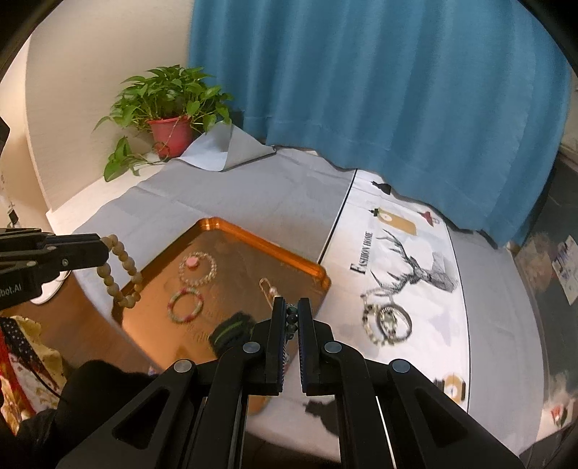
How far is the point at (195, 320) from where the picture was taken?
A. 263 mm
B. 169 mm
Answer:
A
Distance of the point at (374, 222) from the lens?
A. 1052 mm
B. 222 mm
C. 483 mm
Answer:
C
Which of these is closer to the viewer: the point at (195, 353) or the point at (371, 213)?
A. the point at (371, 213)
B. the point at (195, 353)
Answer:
B
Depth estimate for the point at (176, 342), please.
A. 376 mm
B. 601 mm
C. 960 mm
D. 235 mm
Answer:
D
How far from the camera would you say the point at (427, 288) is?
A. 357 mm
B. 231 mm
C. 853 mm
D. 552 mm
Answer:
A
